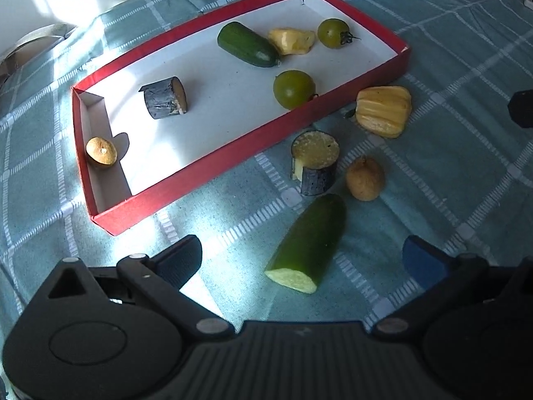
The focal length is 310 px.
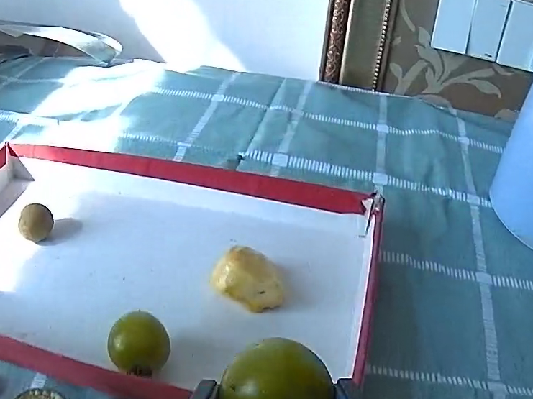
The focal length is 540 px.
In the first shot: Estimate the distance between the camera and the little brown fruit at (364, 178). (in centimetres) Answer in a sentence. The distance from the camera to the little brown fruit at (364, 178) is 21.0 cm.
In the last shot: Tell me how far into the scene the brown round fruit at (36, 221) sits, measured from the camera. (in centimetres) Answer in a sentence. Looking through the camera, the brown round fruit at (36, 221) is about 35.7 cm away.
